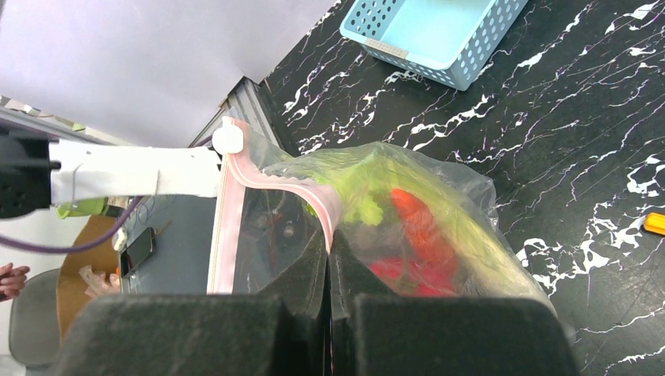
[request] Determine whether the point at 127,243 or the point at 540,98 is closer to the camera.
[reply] The point at 540,98
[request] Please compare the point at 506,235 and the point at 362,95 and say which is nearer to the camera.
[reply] The point at 506,235
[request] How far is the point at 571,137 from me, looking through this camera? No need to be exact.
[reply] 38 cm
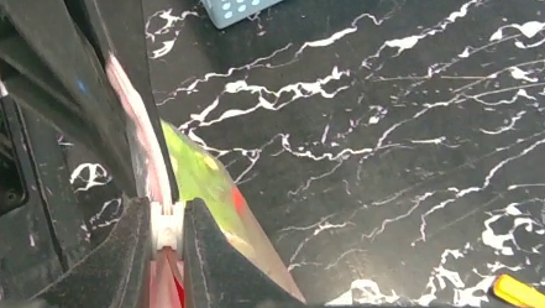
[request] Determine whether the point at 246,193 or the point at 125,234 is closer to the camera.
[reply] The point at 125,234
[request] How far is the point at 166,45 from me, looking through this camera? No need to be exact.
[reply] 54 cm
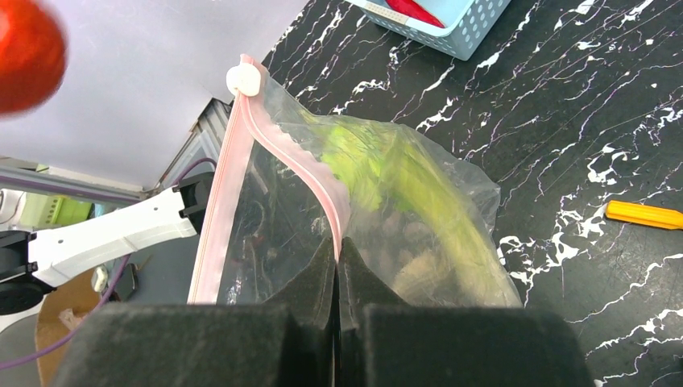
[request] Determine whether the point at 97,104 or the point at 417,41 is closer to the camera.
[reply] The point at 417,41
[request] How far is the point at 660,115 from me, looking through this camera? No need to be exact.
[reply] 34 cm
